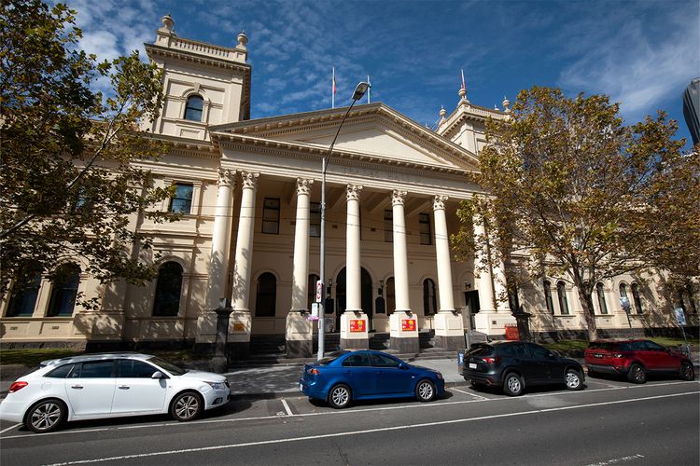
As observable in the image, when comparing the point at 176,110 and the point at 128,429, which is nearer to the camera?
the point at 128,429

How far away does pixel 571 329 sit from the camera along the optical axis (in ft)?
85.3

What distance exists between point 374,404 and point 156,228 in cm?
1568

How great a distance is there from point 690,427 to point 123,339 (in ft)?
68.8

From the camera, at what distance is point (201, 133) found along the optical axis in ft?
69.3

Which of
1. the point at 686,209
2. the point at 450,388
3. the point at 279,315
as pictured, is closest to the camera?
the point at 450,388

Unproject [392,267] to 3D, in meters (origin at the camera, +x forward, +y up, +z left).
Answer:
(24.73, -2.50, -3.11)

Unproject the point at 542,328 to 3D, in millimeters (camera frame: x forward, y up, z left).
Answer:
(24703, -7004, -14110)

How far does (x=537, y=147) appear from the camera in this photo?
1605 cm

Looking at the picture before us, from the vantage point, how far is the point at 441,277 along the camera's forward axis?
2056 centimetres

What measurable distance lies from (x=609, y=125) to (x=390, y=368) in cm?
1490

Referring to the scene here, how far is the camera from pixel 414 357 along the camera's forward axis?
17.5m

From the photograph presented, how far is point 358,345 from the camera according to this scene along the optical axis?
56.5 ft

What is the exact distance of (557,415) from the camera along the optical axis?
7922mm

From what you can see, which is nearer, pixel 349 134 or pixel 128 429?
pixel 128 429

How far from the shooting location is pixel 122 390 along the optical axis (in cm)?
732

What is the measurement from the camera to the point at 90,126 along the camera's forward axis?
1145 centimetres

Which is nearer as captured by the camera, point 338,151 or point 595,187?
point 595,187

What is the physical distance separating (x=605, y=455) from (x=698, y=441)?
2.08 m

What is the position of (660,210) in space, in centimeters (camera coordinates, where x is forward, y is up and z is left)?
(1473, 100, -1355)

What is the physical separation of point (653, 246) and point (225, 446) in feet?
59.8

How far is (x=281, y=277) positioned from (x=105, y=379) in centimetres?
1456

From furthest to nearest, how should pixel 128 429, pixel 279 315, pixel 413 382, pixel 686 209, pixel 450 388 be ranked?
pixel 279 315 > pixel 686 209 > pixel 450 388 > pixel 413 382 > pixel 128 429
